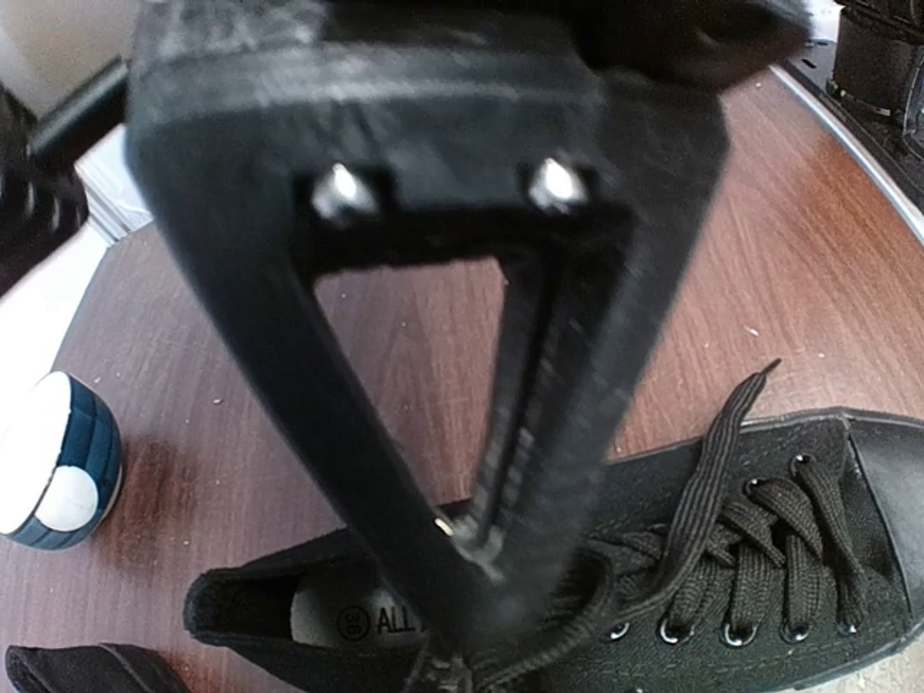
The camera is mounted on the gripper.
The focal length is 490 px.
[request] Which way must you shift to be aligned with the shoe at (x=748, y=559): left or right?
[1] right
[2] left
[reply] [1]
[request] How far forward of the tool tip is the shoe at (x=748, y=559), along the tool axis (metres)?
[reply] 0.012 m.
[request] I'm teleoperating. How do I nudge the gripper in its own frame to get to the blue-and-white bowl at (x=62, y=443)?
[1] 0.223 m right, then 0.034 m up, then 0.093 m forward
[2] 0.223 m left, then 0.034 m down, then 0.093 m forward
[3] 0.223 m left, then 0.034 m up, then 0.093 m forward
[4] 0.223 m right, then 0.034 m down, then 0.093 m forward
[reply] [2]
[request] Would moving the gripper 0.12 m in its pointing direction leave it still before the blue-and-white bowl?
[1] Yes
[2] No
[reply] [2]
